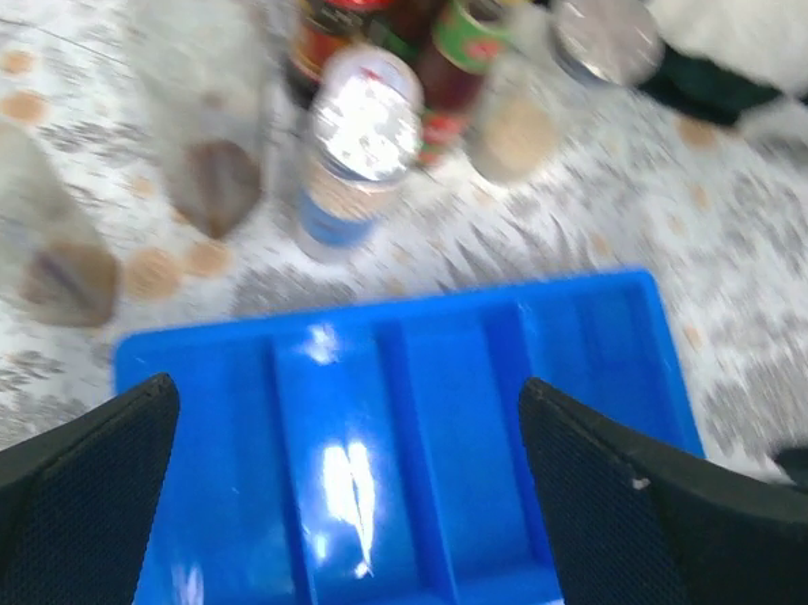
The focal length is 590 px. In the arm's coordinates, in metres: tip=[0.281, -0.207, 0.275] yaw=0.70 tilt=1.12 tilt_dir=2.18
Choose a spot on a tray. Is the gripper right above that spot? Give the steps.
Tray: pixel (349, 520)
Going straight down, the gripper lands at: (284, 429)
Error right in the picture ~ 0.046 m
Error up in the picture ~ -0.061 m
Picture right, in the arm's axes = (cos(yaw), sin(yaw)) = (cos(0.70), sin(0.70)) = (0.765, 0.644)
Picture up, in the arm's axes = (-sin(yaw), cos(yaw)) = (-0.644, 0.765)
Move = error right * picture right + error up * picture up = 0.046 * (0.765, 0.644) + (-0.061) * (-0.644, 0.765) = (0.074, -0.017) m
Target = tip + move = (0.281, -0.207) + (0.074, -0.017) = (0.355, -0.224) m
Distance to move = sqrt(0.074**2 + (-0.017)**2) = 0.076 m
Lined up (within 0.02 m)? 0.076 >= 0.02, so no
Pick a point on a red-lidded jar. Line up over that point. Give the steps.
Red-lidded jar: pixel (333, 18)
Going straight down, the gripper lands at: (284, 429)
Error right in the picture ~ 0.016 m
Error up in the picture ~ 0.245 m
Picture right, in the arm's axes = (cos(yaw), sin(yaw)) = (cos(0.70), sin(0.70)) = (0.765, 0.644)
Picture up, in the arm's axes = (-sin(yaw), cos(yaw)) = (-0.644, 0.765)
Move = error right * picture right + error up * picture up = 0.016 * (0.765, 0.644) + 0.245 * (-0.644, 0.765) = (-0.146, 0.198) m
Target = tip + move = (0.281, -0.207) + (-0.146, 0.198) = (0.135, -0.009) m
Distance to move = sqrt((-0.146)**2 + 0.198**2) = 0.246 m
Lined up to begin with (within 0.02 m)? 0.246 >= 0.02, so no
